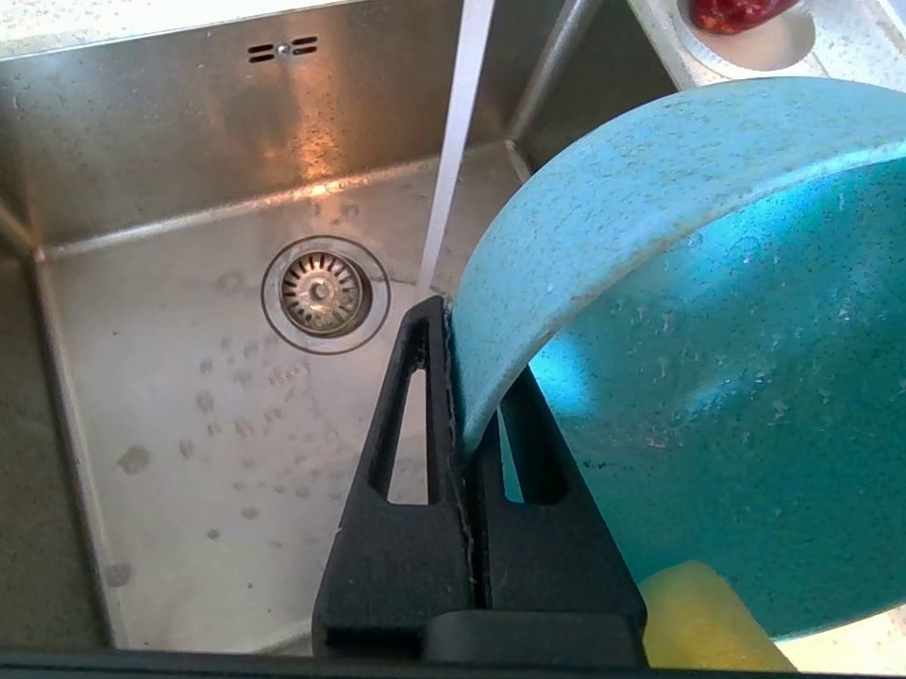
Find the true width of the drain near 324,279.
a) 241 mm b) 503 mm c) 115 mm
c) 115 mm
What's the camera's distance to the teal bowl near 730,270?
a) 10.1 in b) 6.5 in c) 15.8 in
b) 6.5 in
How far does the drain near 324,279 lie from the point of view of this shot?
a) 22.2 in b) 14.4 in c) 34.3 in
a) 22.2 in
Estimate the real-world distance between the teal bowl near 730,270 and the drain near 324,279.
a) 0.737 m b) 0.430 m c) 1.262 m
b) 0.430 m
